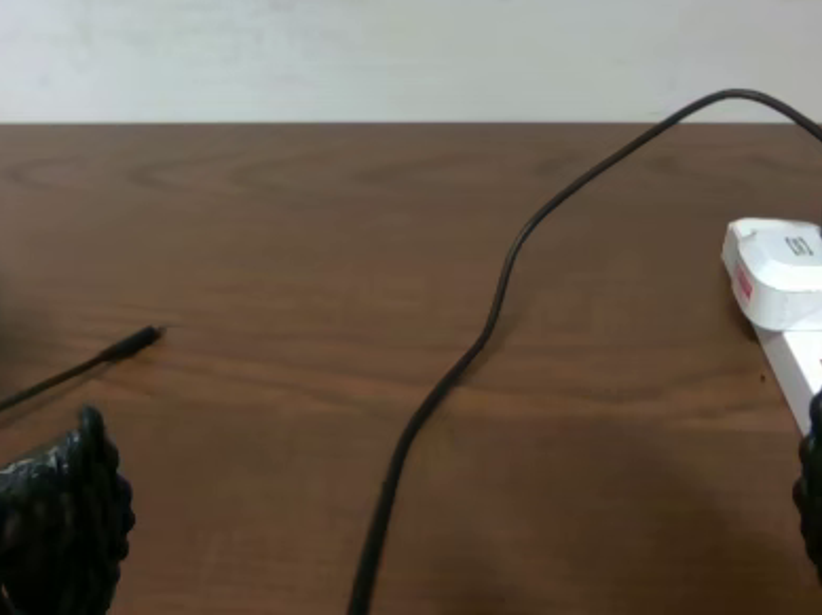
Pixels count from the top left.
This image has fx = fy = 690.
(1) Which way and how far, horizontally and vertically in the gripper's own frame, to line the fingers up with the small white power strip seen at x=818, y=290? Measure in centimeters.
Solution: It's 16.7 centimeters to the right and 8.2 centimeters down.
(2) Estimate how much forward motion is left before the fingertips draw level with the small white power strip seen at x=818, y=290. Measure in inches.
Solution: 7.9 inches in the pointing direction.
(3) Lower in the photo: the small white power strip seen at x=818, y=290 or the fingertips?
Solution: In the photo, the fingertips appear lower than the small white power strip seen at x=818, y=290.
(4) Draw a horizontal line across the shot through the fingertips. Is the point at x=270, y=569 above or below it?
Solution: The point at x=270, y=569 appears below the fingertips in the shot.
